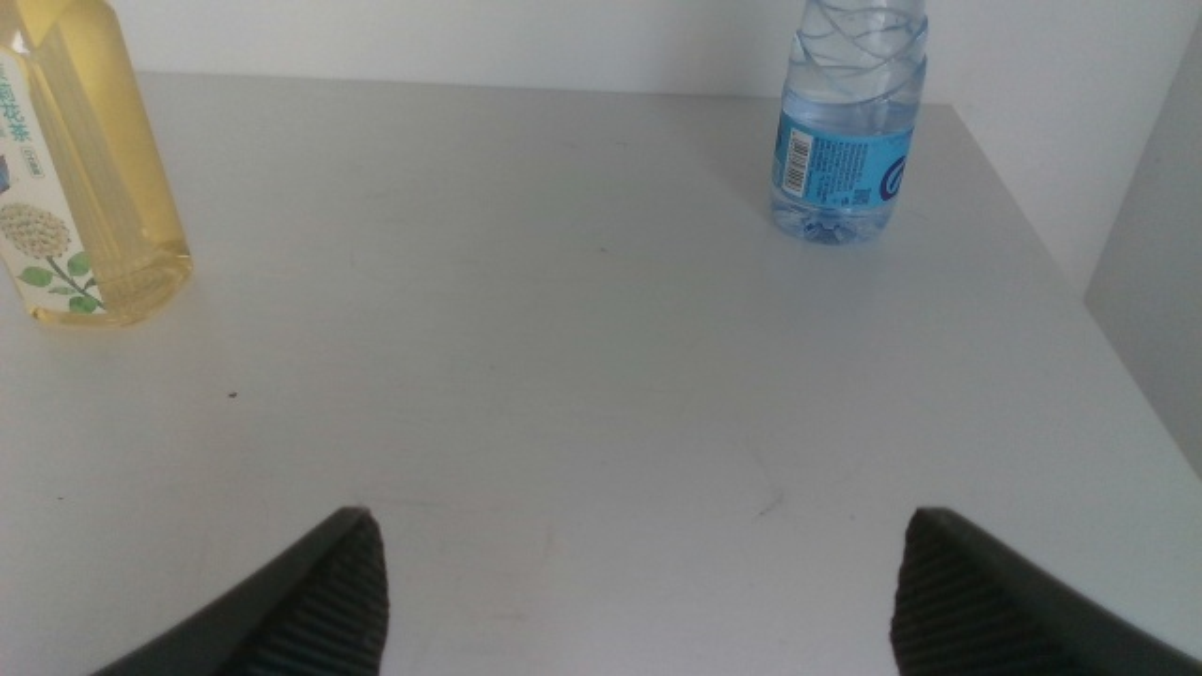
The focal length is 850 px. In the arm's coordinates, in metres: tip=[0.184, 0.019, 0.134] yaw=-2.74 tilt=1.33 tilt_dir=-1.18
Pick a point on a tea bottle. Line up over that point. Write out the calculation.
Tea bottle: at (85, 179)
Where the gripper would land: below the picture
Gap right in the picture ≈ -0.214 m
Gap up in the picture ≈ 0.240 m
Picture right, in the arm's axes = (cos(yaw), sin(yaw)) = (cos(-2.74), sin(-2.74)) = (-0.920, -0.391)
Picture up, in the arm's axes = (-sin(yaw), cos(yaw)) = (0.391, -0.920)
Move = gap right × picture right + gap up × picture up = -0.214 × (-0.920, -0.391) + 0.240 × (0.391, -0.920) = (0.291, -0.137) m
Target = tip + move = (0.184, 0.019) + (0.291, -0.137) = (0.475, -0.118) m
Length of the move = √(0.291² + (-0.137)²) = 0.322 m
Lined up before moving (within 0.02 m)? 0.322 ≥ 0.02, so no
